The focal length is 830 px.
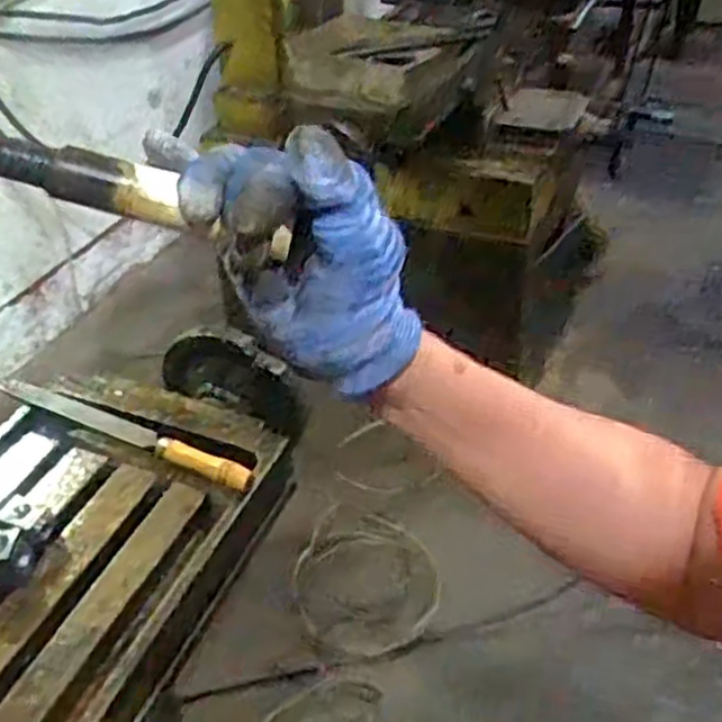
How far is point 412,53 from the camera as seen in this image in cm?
127.1

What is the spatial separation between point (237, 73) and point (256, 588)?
1.04 m

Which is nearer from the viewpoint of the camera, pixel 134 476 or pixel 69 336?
pixel 134 476

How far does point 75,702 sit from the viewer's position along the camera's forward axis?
511mm

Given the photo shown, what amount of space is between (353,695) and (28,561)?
3.037 ft

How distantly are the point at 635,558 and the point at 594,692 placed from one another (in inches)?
46.32

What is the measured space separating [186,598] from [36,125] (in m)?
1.68

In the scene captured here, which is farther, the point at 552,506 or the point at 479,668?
the point at 479,668

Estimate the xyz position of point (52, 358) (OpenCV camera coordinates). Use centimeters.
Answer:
(-85.5, -0.8, 224.0)

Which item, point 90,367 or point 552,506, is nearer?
point 552,506

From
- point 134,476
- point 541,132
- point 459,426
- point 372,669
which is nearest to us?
point 459,426

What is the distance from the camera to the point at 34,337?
2170mm

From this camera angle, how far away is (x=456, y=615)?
1.57 metres

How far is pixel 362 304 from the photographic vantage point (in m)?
0.35

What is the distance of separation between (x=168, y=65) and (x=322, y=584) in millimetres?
1552

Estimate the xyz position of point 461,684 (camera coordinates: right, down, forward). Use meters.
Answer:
(0.161, 0.529, 1.432)

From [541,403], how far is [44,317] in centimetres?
201.8

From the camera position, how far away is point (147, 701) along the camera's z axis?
1.781ft

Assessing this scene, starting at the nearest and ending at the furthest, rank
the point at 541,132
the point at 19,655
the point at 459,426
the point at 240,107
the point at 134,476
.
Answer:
the point at 459,426
the point at 19,655
the point at 134,476
the point at 541,132
the point at 240,107

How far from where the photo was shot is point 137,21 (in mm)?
2138

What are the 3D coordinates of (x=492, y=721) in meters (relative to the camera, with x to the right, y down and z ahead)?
(0.207, 0.581, 1.420)

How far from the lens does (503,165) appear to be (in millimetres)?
1604

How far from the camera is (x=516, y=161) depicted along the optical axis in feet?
5.30
